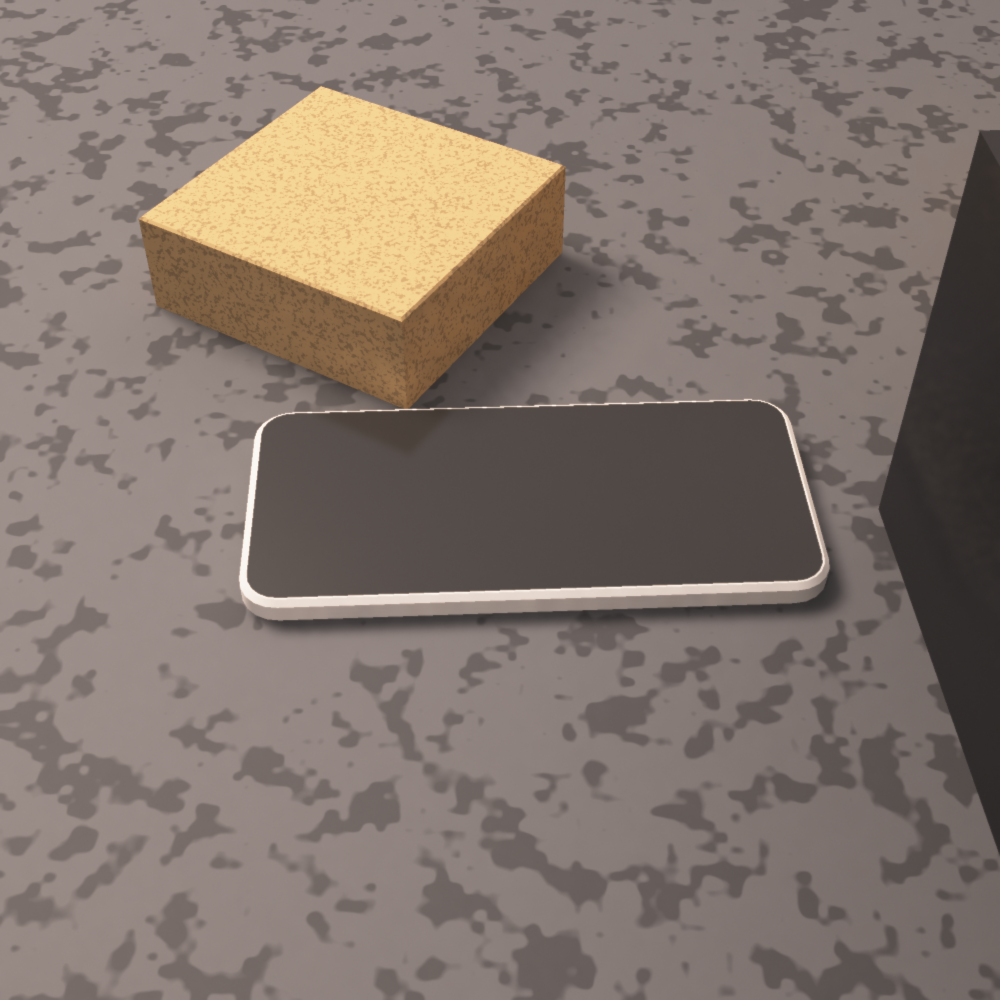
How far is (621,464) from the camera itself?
15.99 inches

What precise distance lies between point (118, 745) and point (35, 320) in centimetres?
17.5

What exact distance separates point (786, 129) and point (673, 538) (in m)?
0.231

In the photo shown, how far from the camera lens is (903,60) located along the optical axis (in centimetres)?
58.6

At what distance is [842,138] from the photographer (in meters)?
0.544

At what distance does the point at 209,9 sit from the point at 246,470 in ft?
0.947

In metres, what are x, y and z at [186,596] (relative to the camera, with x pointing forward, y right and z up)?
(0.382, -0.083, -0.026)

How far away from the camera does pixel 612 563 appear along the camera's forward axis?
37.9 centimetres

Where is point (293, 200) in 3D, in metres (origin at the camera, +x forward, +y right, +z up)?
(0.452, -0.065, 0.094)

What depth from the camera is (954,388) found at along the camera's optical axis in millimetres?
343

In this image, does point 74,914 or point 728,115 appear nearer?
point 74,914

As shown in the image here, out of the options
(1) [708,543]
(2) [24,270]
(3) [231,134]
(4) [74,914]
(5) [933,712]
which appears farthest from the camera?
(3) [231,134]

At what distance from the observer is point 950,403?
346mm

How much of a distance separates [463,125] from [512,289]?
0.372 feet

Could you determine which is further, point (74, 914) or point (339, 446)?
point (339, 446)

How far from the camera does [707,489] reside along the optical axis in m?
0.399

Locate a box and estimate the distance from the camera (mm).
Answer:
(357, 242), 436 mm

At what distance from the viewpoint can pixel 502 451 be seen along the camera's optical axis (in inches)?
16.13
